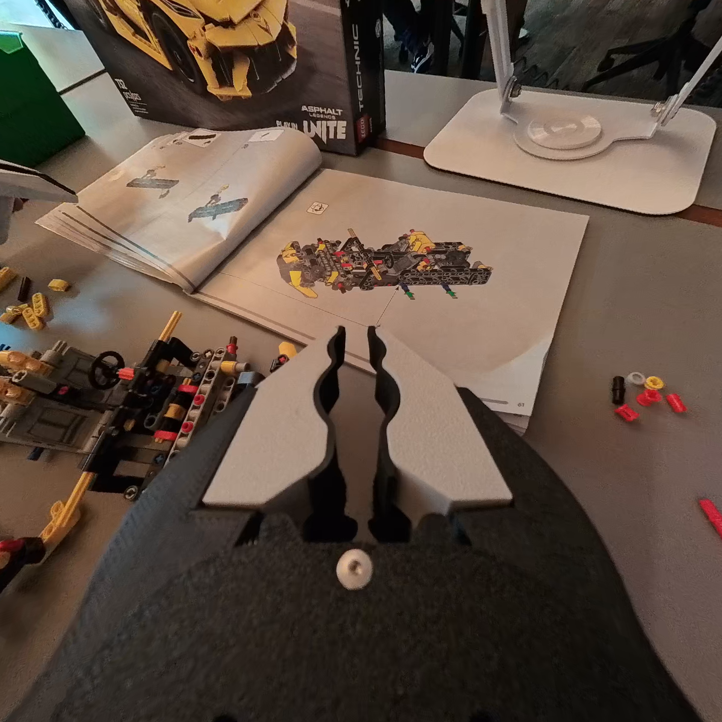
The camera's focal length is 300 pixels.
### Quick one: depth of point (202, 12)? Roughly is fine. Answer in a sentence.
Point (202, 12) has a depth from the camera of 28 centimeters.

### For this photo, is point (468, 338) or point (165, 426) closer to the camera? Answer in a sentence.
For point (468, 338) versus point (165, 426), closer to the camera is point (165, 426).

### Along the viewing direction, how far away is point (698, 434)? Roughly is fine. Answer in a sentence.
Point (698, 434) lies at roughly 16 centimeters from the camera.

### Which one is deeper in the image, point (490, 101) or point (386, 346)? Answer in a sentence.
Between point (386, 346) and point (490, 101), the more distant from the lens is point (490, 101).

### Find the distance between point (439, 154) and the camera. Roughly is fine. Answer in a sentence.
The picture puts point (439, 154) at a depth of 30 centimeters.

